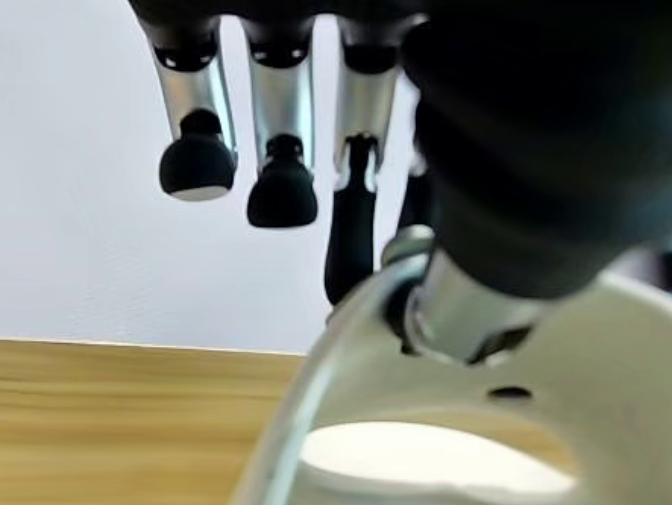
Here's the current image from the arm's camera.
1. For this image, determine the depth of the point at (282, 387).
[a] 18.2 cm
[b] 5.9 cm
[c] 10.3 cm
[a] 18.2 cm
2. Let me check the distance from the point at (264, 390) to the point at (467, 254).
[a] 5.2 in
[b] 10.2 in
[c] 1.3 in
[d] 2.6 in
[a] 5.2 in
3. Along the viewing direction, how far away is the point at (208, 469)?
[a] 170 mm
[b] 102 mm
[a] 170 mm
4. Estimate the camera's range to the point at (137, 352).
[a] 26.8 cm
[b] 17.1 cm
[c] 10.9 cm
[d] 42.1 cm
[b] 17.1 cm
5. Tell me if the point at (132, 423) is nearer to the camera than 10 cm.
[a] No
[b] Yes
[a] No
